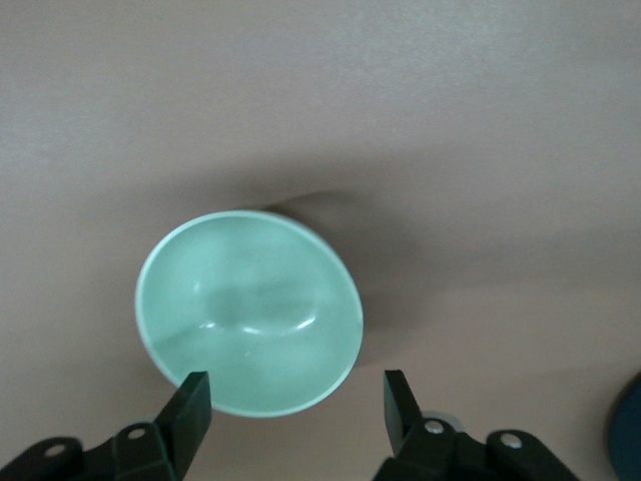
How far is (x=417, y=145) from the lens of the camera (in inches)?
9.23

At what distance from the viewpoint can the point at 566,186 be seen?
0.23 m

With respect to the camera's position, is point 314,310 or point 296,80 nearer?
point 296,80

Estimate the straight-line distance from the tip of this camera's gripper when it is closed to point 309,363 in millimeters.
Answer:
105

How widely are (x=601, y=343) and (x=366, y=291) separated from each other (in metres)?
0.17

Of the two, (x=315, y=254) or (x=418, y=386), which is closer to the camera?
(x=315, y=254)

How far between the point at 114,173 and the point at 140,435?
202 mm

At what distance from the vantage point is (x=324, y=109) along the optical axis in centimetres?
23.3

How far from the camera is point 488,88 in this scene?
22.0 cm

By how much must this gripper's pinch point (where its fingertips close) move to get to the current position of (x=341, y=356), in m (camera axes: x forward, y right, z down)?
(0.083, 0.022, 0.013)

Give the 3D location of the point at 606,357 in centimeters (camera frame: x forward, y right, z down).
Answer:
(26.8, 19.8, 8.0)

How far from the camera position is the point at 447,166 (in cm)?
23.7

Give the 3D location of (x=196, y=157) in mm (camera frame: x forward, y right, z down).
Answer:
(250, -82, -55)

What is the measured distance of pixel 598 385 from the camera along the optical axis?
27.5 centimetres

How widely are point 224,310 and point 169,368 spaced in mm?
52

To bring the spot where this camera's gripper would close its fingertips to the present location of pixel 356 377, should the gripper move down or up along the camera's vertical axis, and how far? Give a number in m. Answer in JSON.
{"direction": "down", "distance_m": 0.043}

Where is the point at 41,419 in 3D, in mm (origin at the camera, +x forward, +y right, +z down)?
(340, -249, 157)

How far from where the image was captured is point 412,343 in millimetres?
279

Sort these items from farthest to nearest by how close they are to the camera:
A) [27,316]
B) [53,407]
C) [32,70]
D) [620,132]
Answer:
[53,407]
[27,316]
[32,70]
[620,132]

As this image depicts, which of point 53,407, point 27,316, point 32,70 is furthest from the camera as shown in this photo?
point 53,407

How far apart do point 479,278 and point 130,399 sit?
29.4 centimetres

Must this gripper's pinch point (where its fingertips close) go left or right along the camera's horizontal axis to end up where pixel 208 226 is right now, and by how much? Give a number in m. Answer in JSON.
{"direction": "left", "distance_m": 0.059}

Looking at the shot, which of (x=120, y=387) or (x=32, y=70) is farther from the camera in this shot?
(x=120, y=387)

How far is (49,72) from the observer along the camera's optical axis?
0.24 m

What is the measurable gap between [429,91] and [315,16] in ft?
0.25

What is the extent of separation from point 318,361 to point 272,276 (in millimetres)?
66

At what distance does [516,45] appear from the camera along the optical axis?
212 millimetres
